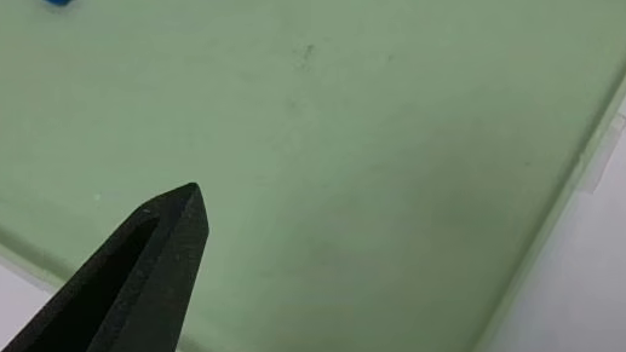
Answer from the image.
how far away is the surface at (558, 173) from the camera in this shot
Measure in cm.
roughly 24.5 cm
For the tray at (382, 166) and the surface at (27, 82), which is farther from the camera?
the surface at (27, 82)
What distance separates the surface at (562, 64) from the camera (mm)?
roughly 262 mm
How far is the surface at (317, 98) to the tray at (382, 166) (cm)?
roughly 3.6 cm
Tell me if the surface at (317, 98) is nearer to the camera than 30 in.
yes
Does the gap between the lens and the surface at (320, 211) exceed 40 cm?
no
